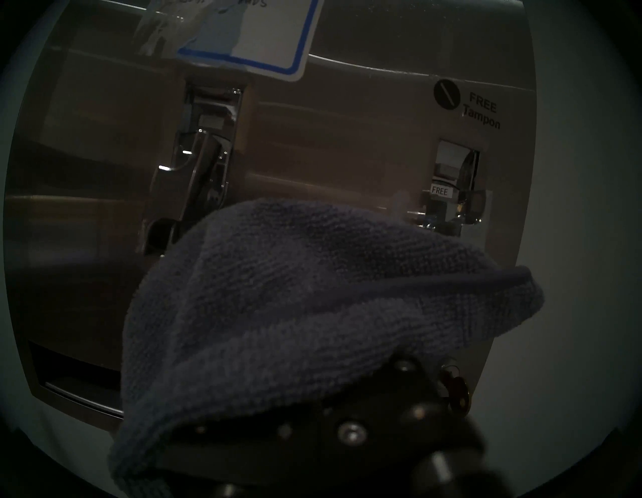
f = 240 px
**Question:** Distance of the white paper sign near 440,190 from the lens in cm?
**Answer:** 11.9 cm.

